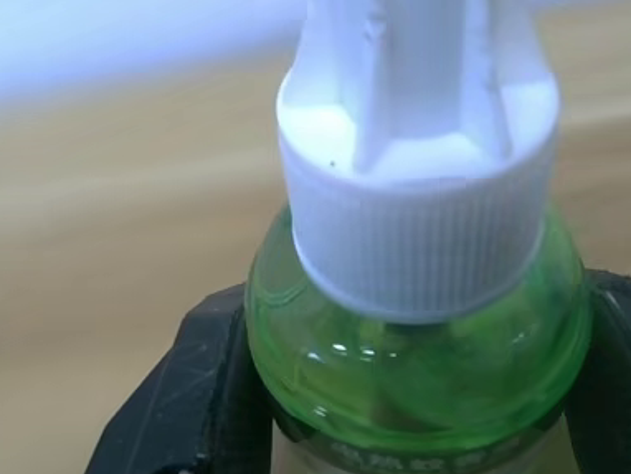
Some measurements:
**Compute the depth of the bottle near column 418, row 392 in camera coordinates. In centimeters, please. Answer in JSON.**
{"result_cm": 6.6}

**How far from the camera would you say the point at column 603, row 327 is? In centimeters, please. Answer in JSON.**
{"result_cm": 7.1}

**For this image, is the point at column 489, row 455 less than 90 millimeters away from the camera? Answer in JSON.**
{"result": true}

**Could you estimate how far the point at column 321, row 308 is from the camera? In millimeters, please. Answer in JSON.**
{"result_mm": 68}

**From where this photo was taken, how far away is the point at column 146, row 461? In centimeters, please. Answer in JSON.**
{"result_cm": 6.2}

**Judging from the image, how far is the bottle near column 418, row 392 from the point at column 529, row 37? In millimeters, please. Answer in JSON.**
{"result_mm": 36}

